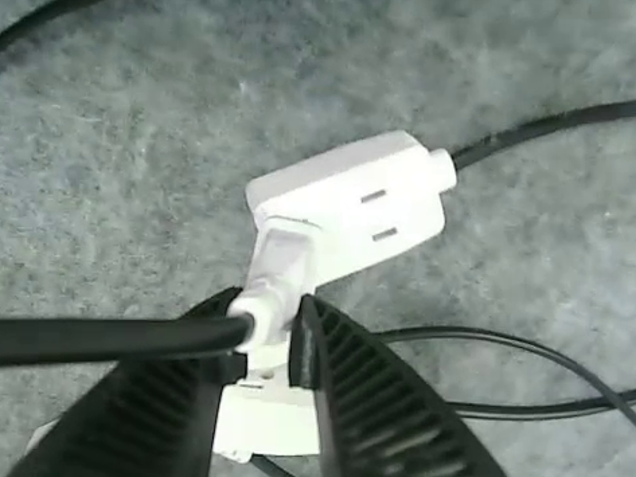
- What's the distance from my viewpoint to the spot at pixel x=238, y=407? Report lengths in cm.
= 17.7
- Does the camera see the spot at pixel x=303, y=82 from a shorter distance than the spot at pixel x=131, y=375?
= no
- camera to the spot at pixel x=225, y=446 distance pls
Report lengths in cm.
= 18.2
- Is it the spot at pixel x=478, y=178 or the spot at pixel x=625, y=418 that's closer to the camera?
= spot at pixel x=478, y=178
- How far would I have to move to get from the spot at pixel x=478, y=178 to the spot at pixel x=625, y=418 in a straight line? Report lengths in cm.
= 11.7
